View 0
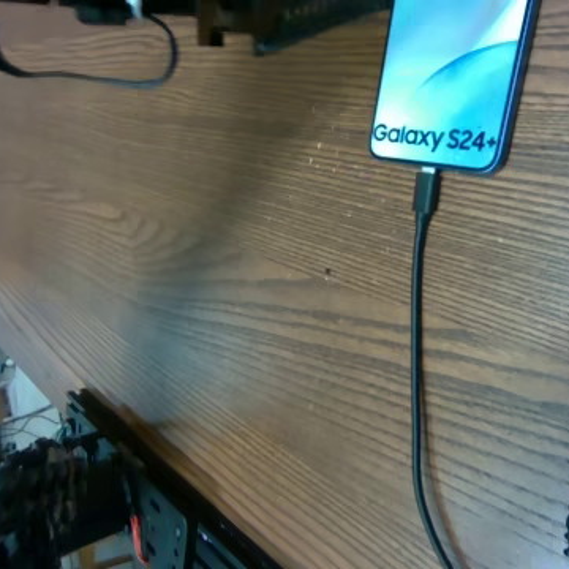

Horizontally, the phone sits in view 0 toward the right.
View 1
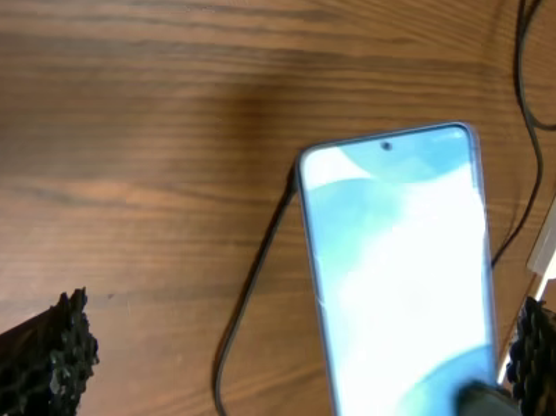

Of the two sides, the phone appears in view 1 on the right.
